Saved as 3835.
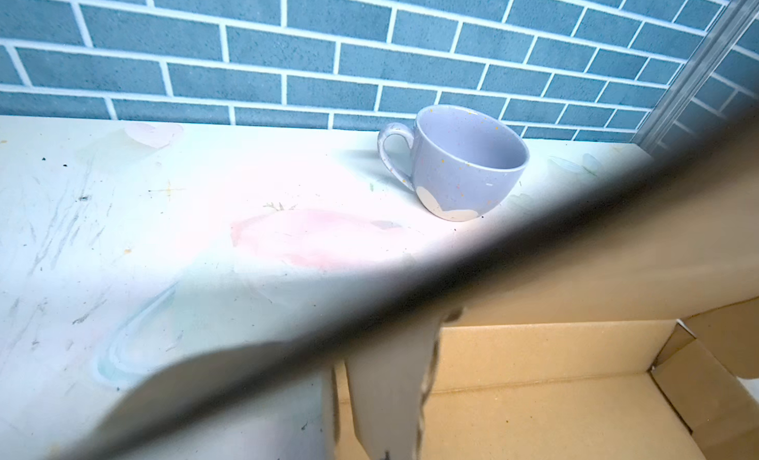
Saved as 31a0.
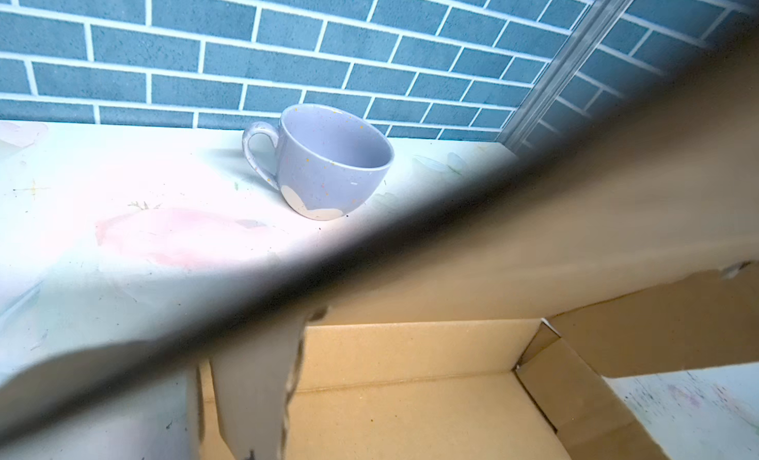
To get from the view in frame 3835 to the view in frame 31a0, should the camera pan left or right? right
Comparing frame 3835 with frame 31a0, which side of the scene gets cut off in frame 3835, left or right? right
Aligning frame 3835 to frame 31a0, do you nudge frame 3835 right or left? left
